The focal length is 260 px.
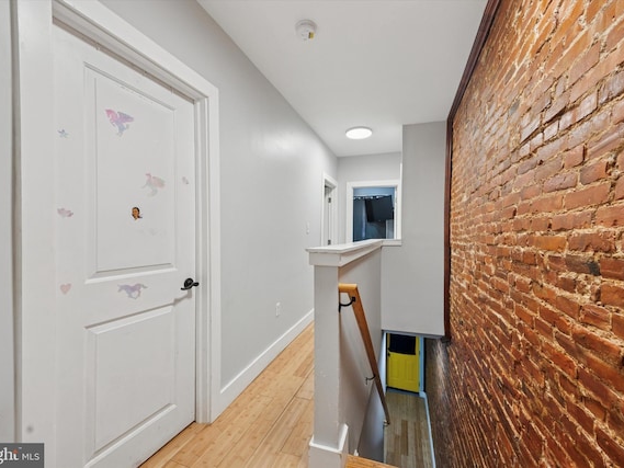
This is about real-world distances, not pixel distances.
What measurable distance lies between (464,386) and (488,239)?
120 centimetres

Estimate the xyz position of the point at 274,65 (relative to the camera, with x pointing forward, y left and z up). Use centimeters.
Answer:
(209, 29, 135)

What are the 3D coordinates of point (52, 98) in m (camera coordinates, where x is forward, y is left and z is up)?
(0.92, 0.89, 0.46)

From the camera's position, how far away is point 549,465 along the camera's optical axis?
32.3 inches

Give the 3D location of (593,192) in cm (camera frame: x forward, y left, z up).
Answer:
(68, -75, 11)

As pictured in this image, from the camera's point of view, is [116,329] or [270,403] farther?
[270,403]

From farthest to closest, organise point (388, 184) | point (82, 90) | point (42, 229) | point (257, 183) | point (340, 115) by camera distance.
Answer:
1. point (388, 184)
2. point (340, 115)
3. point (257, 183)
4. point (82, 90)
5. point (42, 229)

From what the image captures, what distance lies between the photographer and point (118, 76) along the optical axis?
3.90 ft

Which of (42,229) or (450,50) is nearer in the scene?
(42,229)

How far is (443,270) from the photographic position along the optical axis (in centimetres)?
302

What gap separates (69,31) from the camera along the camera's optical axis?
1.03 metres

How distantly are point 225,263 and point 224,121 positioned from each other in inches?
37.2

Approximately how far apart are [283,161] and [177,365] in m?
1.92

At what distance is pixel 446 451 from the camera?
95.8 inches

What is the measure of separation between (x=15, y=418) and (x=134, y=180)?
931mm

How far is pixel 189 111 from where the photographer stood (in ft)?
5.04

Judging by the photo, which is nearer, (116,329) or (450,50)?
(116,329)

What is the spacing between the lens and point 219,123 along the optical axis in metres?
1.70

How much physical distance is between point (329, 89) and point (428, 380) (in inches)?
163

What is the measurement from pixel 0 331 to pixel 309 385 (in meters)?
1.75

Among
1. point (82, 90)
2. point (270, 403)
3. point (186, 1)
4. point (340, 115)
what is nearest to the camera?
point (82, 90)

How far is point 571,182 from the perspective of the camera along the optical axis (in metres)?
0.77

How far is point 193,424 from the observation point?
158 centimetres
